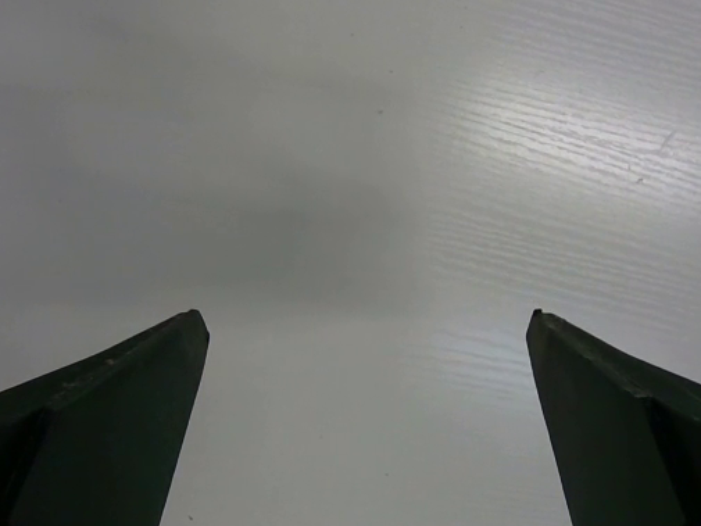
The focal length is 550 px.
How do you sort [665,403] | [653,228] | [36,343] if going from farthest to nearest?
[36,343] → [653,228] → [665,403]

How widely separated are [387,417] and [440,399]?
0.091 ft

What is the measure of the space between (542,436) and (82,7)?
0.280m

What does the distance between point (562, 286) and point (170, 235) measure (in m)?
0.178

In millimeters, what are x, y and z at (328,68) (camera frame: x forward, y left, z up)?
(218, 9, 78)

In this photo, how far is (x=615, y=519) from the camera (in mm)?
92

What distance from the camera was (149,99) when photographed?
0.224 meters

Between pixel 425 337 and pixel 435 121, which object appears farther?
pixel 425 337

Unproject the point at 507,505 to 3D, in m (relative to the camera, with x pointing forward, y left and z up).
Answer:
(0.286, -0.084, -0.130)

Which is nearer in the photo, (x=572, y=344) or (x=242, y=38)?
(x=572, y=344)

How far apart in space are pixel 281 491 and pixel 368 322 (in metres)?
0.107

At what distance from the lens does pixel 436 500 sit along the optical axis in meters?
0.286

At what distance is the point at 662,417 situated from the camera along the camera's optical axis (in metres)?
0.075

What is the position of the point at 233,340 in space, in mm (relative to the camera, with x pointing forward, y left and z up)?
(259, 54, -36)

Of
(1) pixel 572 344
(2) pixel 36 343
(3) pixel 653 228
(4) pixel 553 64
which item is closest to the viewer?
(1) pixel 572 344

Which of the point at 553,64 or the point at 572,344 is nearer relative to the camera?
the point at 572,344

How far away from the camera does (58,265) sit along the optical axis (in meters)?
0.249

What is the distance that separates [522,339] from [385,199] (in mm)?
95

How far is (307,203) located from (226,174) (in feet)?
0.117

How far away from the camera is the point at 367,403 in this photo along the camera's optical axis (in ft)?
0.878

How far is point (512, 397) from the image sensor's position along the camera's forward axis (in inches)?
10.41

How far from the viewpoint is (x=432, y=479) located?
28.2cm

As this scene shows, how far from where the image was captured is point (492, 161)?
228mm
